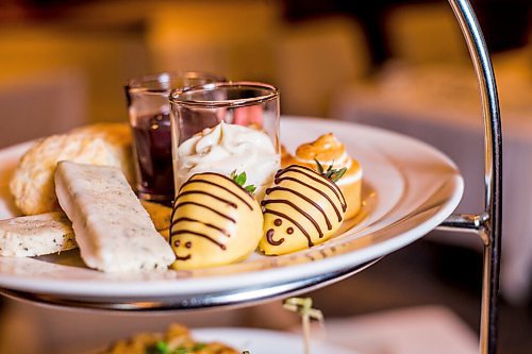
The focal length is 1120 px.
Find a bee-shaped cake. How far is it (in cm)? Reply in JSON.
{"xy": [214, 222], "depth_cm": 44.1}
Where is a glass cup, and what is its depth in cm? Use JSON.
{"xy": [155, 129], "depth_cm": 55.1}
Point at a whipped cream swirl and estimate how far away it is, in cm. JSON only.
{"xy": [229, 155], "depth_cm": 49.2}
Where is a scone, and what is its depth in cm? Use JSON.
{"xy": [44, 168], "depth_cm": 52.3}
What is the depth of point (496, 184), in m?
0.481
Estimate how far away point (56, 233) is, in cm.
46.2
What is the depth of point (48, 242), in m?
0.459
